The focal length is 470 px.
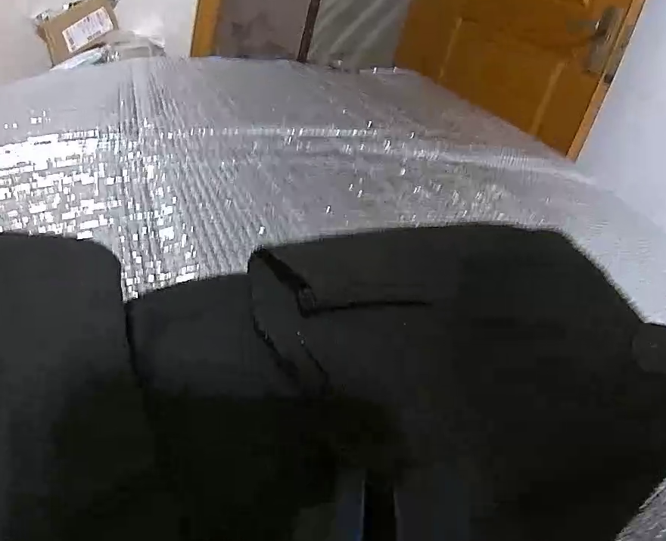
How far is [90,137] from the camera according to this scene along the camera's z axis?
31.2 cm

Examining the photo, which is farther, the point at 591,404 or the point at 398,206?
the point at 398,206

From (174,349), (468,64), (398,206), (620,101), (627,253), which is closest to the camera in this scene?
(174,349)

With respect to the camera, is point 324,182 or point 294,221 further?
point 324,182

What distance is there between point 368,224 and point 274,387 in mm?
147

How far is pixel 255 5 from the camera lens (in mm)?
1485

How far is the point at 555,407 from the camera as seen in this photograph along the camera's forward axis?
0.509 feet

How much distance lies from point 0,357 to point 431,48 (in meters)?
1.706

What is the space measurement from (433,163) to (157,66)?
37.5 centimetres

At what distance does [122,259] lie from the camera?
203 mm

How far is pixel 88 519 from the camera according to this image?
0.300 feet

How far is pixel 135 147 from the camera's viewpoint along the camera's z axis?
305 millimetres

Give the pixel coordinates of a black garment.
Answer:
(7, 421)

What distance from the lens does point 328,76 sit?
1.918ft

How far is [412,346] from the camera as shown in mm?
166

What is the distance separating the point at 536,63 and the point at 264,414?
1228mm

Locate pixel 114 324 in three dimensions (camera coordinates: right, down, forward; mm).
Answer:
(-65, 14, 127)

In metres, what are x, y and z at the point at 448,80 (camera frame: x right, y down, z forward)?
(0.367, -0.650, 1.441)
